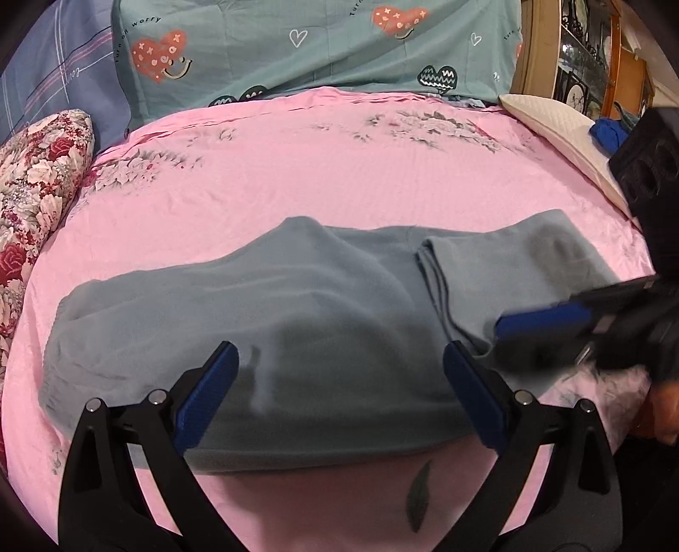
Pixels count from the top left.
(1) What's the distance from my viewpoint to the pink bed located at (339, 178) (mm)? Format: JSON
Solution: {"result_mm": 291}
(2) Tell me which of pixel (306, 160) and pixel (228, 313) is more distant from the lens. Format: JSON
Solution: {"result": "pixel (306, 160)"}
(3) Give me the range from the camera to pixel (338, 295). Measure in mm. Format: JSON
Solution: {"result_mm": 174}
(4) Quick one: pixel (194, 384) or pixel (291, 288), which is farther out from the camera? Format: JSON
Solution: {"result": "pixel (291, 288)"}
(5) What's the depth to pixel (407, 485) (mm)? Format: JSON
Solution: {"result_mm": 92}
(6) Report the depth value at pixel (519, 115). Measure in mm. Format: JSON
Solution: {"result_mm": 584}
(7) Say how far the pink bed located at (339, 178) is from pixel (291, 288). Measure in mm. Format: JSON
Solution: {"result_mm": 169}
